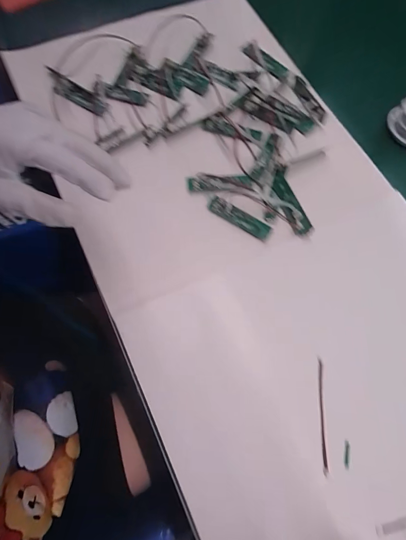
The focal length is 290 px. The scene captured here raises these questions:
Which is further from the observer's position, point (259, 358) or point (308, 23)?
point (308, 23)

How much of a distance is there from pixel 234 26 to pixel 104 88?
0.227 m

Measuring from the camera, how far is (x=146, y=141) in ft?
1.273

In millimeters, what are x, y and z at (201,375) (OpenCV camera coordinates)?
(-2, 140, 388)

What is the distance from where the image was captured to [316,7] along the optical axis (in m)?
0.833

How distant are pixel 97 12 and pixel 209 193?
1.313ft

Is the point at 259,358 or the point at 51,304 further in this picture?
the point at 51,304

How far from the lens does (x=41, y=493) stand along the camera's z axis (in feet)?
1.086

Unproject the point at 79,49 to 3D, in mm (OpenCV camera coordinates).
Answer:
(-171, -305, 403)

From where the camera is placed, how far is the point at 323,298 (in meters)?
0.349

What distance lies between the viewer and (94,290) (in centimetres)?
51.5

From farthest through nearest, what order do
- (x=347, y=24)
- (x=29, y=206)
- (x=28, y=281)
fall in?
(x=347, y=24) → (x=28, y=281) → (x=29, y=206)

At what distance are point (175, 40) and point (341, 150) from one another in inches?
11.00

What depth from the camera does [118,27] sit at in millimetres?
422

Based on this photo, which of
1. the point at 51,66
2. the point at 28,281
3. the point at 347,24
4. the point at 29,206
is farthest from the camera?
the point at 347,24

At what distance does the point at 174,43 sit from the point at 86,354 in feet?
1.690

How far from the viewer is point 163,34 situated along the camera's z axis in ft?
1.360

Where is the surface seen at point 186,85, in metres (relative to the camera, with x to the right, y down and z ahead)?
(-0.023, -0.265, 0.419)

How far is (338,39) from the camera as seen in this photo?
0.917 meters

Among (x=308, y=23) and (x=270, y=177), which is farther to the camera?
(x=308, y=23)

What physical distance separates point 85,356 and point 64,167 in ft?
1.330

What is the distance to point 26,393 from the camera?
370 millimetres

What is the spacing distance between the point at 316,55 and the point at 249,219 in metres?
1.009
